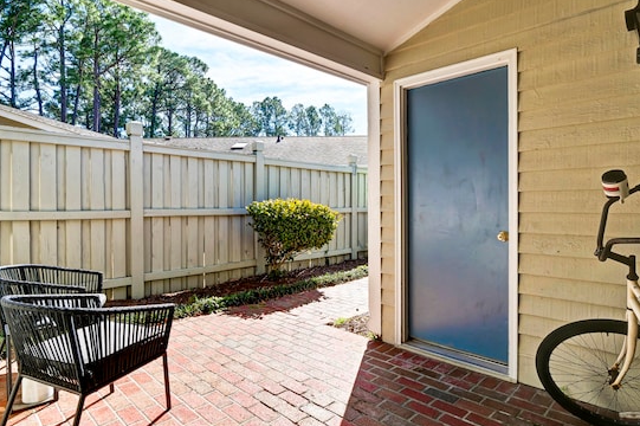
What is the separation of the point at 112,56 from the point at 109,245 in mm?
17352

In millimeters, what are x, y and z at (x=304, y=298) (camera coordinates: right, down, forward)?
(-199, 1109, 5002)

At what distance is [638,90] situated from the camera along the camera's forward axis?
7.12 ft

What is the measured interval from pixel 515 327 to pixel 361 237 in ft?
17.3

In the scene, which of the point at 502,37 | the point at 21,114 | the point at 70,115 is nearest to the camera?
the point at 502,37

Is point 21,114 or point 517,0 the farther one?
point 21,114

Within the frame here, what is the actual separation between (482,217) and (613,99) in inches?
42.6

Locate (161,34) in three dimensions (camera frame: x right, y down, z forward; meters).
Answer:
(-8.21, -9.23, 19.94)

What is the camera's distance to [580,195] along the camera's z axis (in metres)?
2.38

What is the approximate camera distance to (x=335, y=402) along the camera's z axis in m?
2.46

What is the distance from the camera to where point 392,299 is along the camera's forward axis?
3.43m

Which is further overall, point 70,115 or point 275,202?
point 70,115

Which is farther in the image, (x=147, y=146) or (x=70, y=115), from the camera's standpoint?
(x=70, y=115)

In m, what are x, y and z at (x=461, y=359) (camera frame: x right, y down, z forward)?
(1.11, 1.14, 3.01)

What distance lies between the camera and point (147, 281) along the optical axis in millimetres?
4740

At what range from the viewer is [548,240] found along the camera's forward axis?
2515 millimetres

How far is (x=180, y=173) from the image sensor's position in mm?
5070

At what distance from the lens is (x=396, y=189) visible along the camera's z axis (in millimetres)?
3346

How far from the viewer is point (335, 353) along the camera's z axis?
3244 millimetres

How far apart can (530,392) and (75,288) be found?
3.14 meters

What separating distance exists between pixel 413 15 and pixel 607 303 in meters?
2.40

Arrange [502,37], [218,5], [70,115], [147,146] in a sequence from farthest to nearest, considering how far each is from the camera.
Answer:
[70,115]
[147,146]
[502,37]
[218,5]

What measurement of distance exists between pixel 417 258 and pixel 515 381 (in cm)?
114
